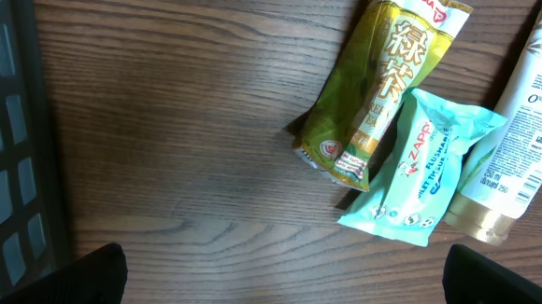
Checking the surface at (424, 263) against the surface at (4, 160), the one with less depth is the surface at (4, 160).
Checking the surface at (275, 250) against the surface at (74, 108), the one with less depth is the surface at (74, 108).
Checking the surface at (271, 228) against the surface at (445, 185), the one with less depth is the surface at (445, 185).
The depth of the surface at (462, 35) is 0.22 m.
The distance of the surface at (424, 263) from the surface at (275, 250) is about 0.14 m.
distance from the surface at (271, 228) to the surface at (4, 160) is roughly 0.18 m
